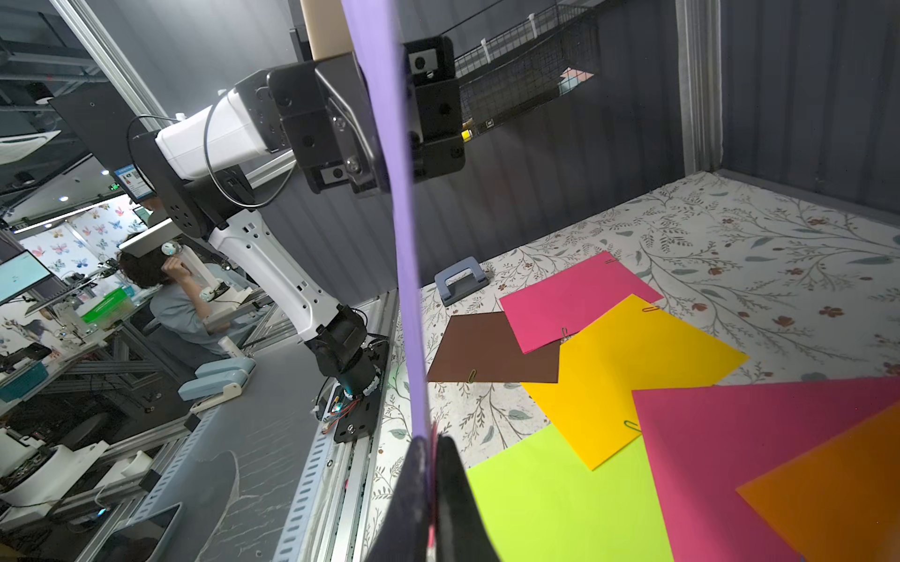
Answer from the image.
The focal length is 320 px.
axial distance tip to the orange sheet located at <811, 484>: 9.1 cm
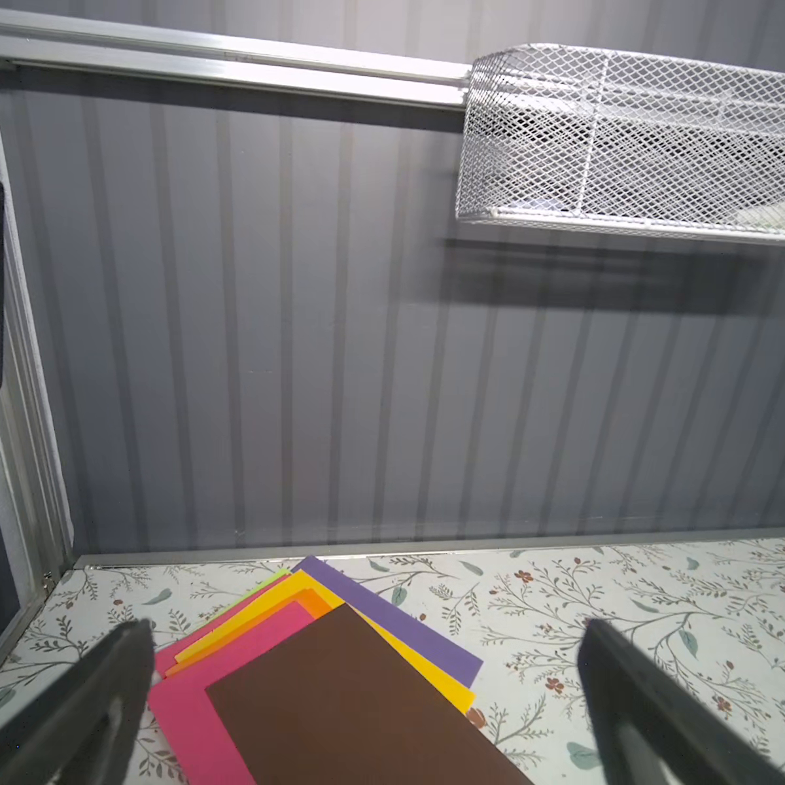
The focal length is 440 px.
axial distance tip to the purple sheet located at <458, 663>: 18.7 cm
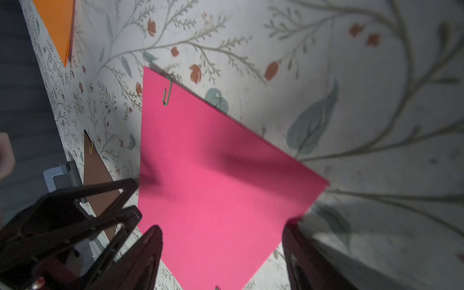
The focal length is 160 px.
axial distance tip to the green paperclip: 7.0 cm
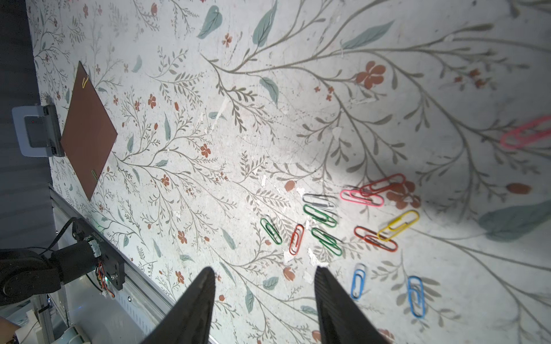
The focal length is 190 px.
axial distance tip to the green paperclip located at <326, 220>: 5.8 cm
